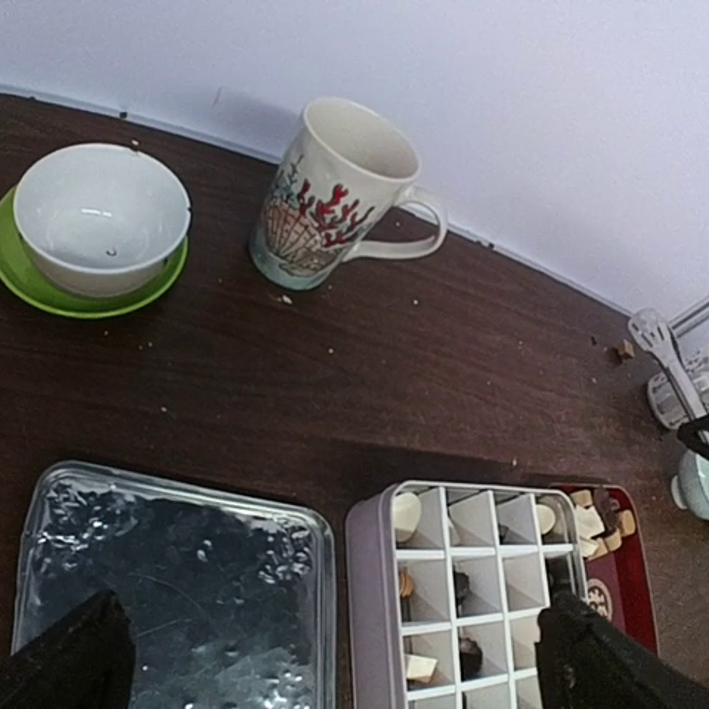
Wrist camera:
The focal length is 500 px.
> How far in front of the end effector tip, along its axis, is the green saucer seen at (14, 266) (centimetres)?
22.1 centimetres
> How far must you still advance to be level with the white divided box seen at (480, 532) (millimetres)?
190 millimetres
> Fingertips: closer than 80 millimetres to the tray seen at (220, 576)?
No
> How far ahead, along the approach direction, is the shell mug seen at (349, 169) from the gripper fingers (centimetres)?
25.8 centimetres
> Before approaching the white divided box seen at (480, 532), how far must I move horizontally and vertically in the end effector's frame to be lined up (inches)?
Right: 4.1 inches, then down: 6.1 inches
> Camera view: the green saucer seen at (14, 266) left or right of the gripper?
Left
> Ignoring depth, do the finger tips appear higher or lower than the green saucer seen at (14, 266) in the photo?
Lower
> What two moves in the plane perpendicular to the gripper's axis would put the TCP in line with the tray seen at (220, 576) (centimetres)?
Left: 6.8 centimetres, then down: 13.8 centimetres
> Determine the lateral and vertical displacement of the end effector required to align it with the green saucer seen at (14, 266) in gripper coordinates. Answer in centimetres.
Left: 21.6 centimetres, then up: 3.3 centimetres
